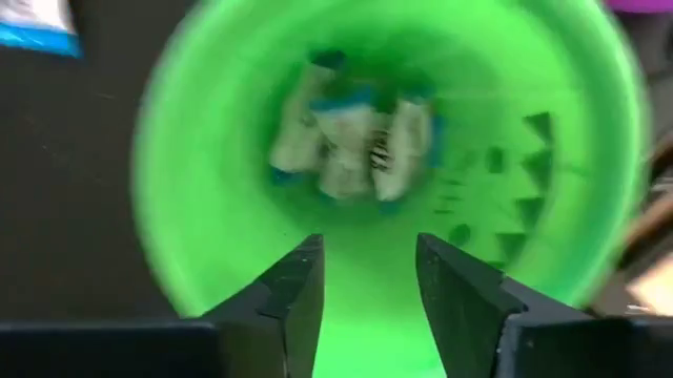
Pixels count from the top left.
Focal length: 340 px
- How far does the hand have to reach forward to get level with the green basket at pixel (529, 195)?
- 56 mm
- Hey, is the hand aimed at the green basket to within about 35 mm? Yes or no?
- No
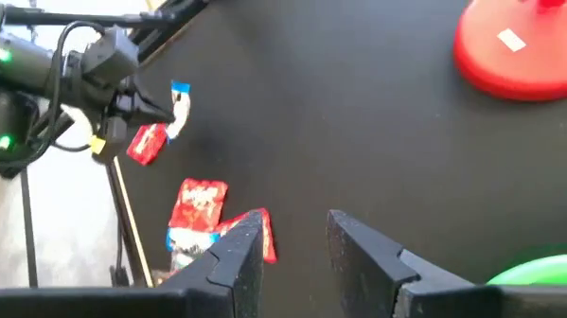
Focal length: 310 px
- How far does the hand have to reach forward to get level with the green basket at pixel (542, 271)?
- 44 mm
